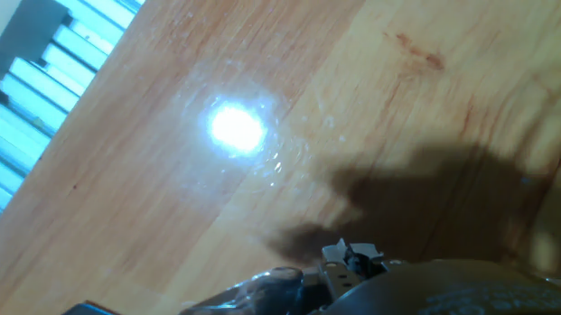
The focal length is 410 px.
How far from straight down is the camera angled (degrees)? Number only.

0

